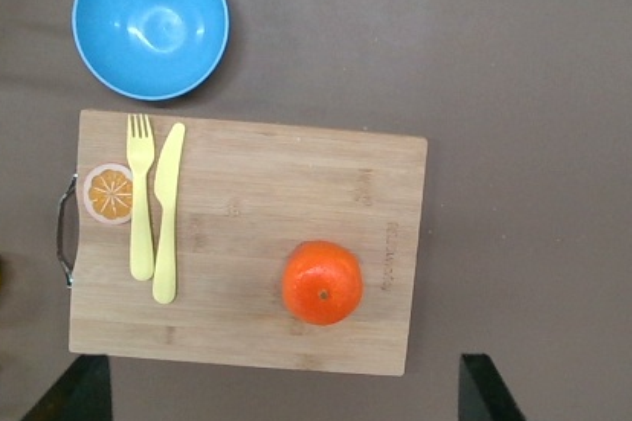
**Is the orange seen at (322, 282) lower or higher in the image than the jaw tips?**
higher

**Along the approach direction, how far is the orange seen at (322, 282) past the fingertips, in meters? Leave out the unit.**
0.342

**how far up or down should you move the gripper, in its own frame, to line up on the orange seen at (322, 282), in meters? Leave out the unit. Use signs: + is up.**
-0.089

